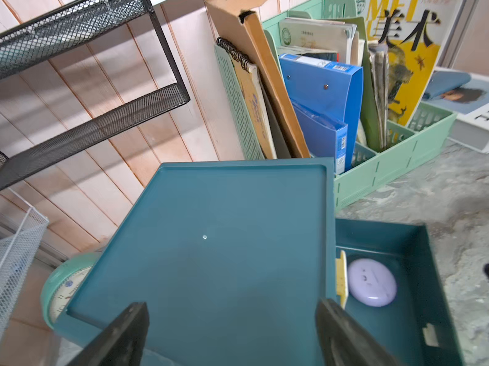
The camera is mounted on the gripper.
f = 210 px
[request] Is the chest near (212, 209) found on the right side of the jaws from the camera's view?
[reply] No.
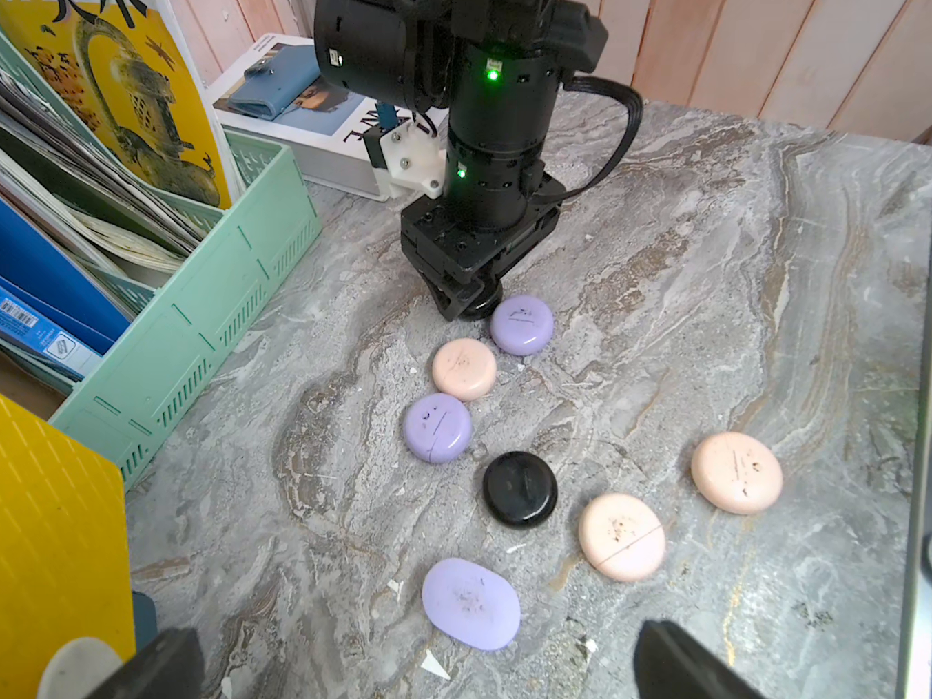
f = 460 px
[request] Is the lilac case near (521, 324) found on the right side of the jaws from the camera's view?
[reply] Yes.
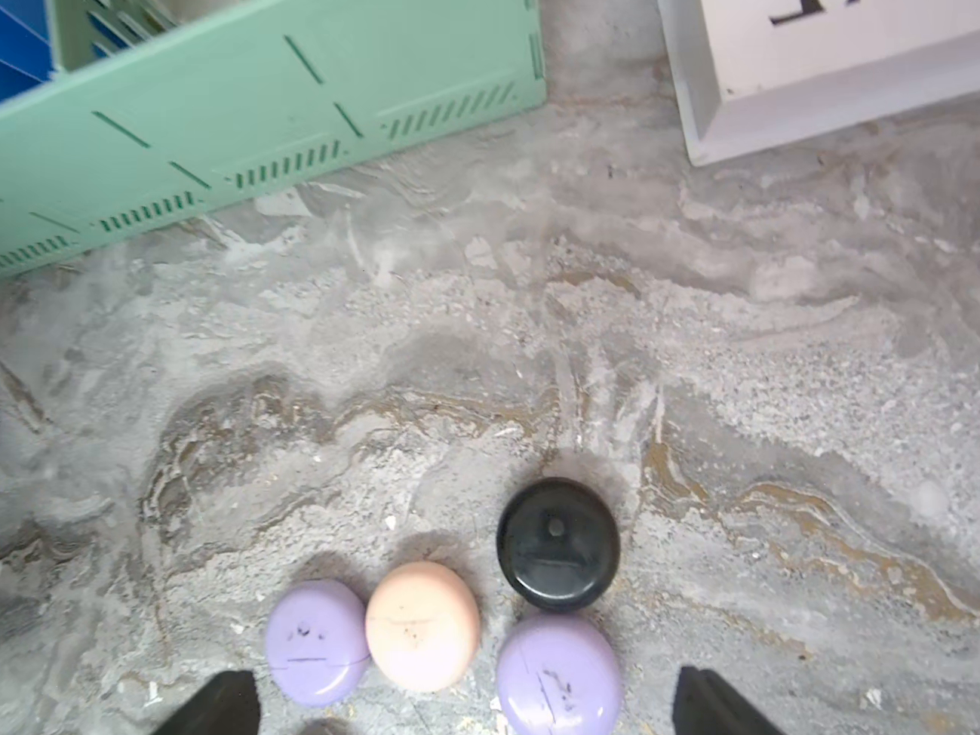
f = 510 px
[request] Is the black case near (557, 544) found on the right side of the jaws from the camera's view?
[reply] Yes.
